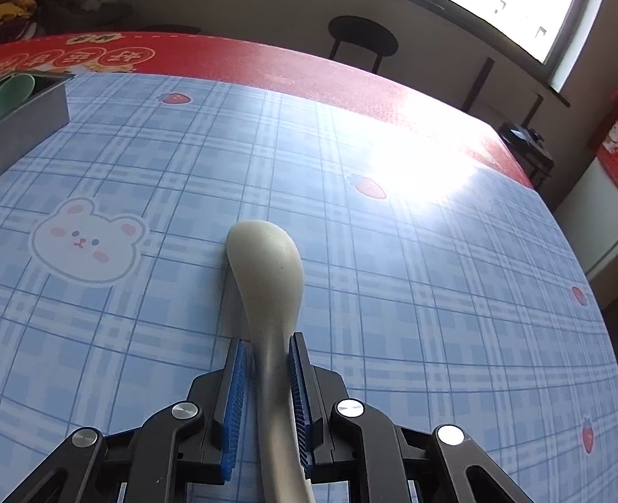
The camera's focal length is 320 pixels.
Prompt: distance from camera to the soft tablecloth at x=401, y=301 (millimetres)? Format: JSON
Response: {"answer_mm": 173}

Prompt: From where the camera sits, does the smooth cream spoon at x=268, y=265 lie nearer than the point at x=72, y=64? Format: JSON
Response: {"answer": true}

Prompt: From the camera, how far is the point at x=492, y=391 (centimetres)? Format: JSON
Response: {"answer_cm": 15.3}

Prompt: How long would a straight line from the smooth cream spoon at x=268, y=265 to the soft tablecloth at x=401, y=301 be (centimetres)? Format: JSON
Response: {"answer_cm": 8.0}

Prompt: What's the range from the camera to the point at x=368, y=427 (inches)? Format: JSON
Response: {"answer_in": 2.8}

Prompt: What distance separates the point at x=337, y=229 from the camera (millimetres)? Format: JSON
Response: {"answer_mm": 194}

